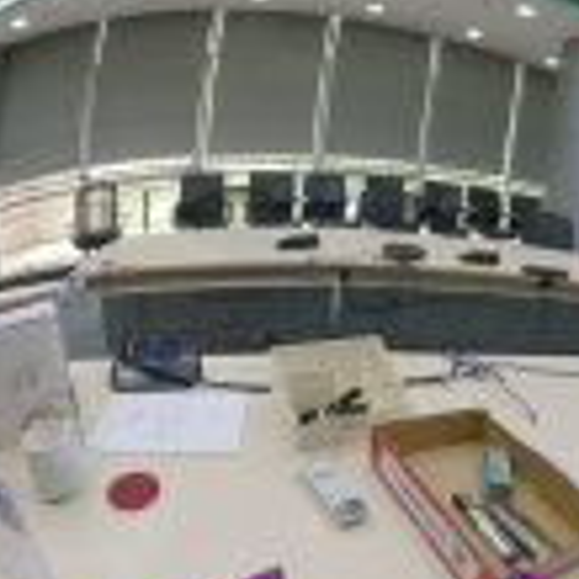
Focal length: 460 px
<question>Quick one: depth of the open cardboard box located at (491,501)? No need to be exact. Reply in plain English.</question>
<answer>Seen from the camera, the open cardboard box located at (491,501) lies at a depth of 0.6m.</answer>
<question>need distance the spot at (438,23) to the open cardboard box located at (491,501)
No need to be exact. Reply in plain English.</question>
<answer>The estimated distance from the open cardboard box located at (491,501) to the spot at (438,23) is 5.4m.</answer>
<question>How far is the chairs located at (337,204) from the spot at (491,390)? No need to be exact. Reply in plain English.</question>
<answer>distance from the chairs located at (337,204) to the spot at (491,390) is roughly 4.5m</answer>
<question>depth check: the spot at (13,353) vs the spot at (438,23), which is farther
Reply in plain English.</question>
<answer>Measured from the camera, the farther of the spot at (13,353) and the spot at (438,23) is the spot at (438,23).</answer>
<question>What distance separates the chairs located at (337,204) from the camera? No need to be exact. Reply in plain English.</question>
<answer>The distance from the camera to the chairs located at (337,204) is 5.3m.</answer>
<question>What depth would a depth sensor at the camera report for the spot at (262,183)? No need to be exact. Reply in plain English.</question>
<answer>From the lens, the spot at (262,183) is about 5.1m away.</answer>
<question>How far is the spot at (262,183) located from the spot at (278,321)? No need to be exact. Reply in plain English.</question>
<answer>distance from the spot at (262,183) to the spot at (278,321) is roughly 2.9m</answer>
